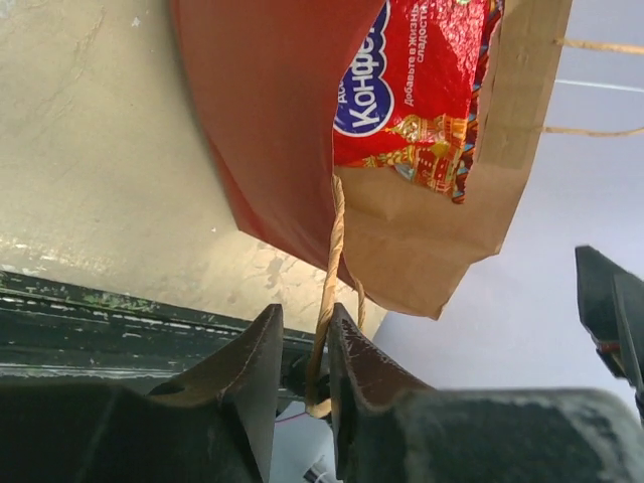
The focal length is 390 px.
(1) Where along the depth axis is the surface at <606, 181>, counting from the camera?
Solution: 0.761 meters
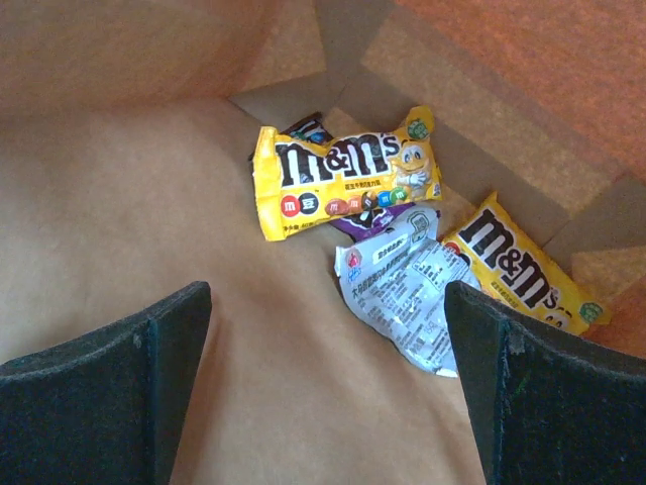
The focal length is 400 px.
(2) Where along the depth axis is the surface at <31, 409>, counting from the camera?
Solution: 0.061 meters
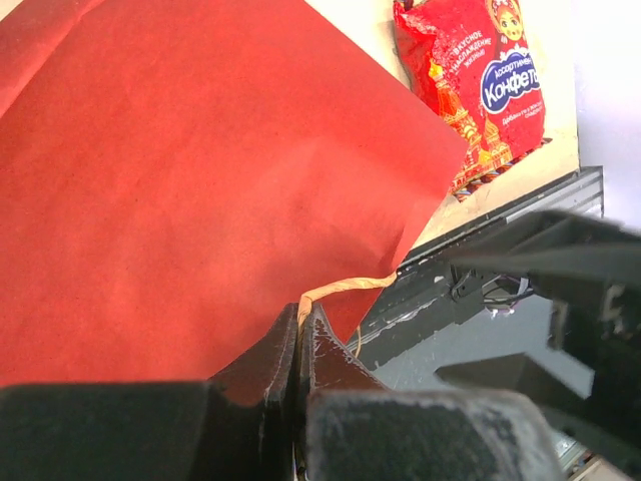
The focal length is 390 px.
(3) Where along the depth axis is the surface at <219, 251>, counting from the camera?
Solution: 0.187 meters
